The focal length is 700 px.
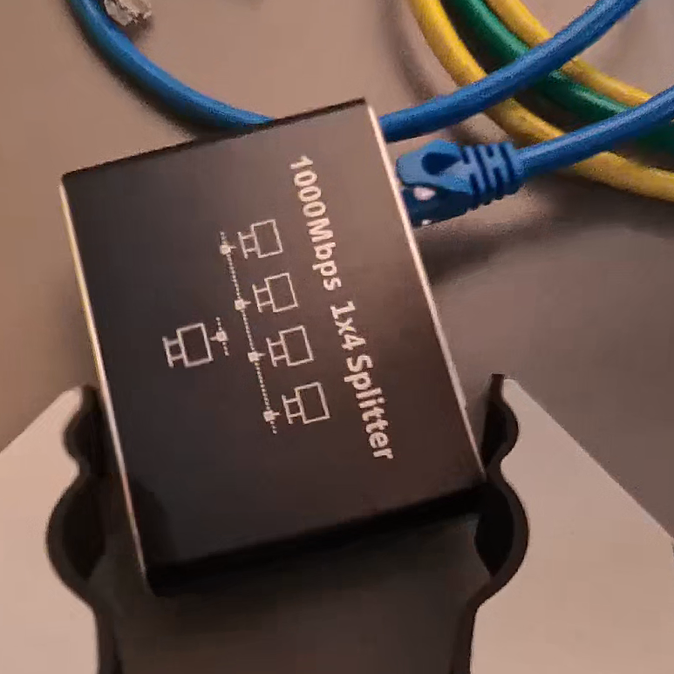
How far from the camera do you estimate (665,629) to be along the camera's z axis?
7.6cm

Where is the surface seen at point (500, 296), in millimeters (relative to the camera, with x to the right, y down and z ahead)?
(36, -7, 162)

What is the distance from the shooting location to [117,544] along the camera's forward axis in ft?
0.465

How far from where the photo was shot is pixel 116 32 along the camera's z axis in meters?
0.176

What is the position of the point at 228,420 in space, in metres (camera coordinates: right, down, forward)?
(-0.019, 0.015, 0.120)

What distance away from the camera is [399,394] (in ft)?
0.405

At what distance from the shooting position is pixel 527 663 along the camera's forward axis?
0.071m

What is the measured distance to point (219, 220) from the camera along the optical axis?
134 mm

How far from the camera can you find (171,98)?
0.171 meters

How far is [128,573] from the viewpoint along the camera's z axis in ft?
0.458

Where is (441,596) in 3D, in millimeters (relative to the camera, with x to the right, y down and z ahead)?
(21, 55, 140)

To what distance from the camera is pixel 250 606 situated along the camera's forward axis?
0.454 feet
